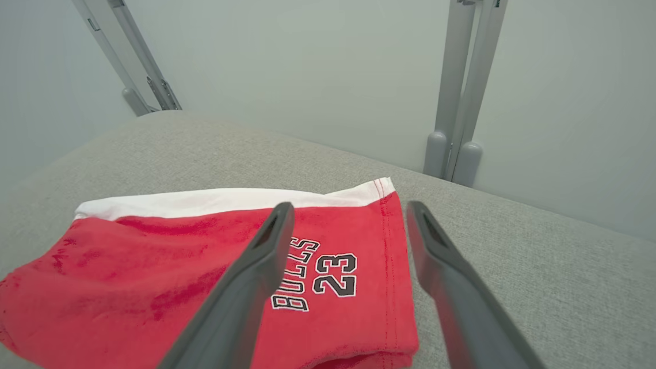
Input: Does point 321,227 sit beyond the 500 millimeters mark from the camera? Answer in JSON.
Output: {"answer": false}
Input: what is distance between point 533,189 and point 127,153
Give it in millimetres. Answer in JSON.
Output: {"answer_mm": 699}
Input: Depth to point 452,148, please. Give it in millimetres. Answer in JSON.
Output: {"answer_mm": 577}
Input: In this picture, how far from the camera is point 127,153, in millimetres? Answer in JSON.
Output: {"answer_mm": 424}
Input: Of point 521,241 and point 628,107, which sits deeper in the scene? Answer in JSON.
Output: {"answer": "point 628,107"}
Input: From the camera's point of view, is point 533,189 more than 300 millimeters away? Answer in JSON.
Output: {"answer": true}
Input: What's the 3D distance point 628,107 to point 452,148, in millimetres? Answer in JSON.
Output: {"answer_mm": 269}
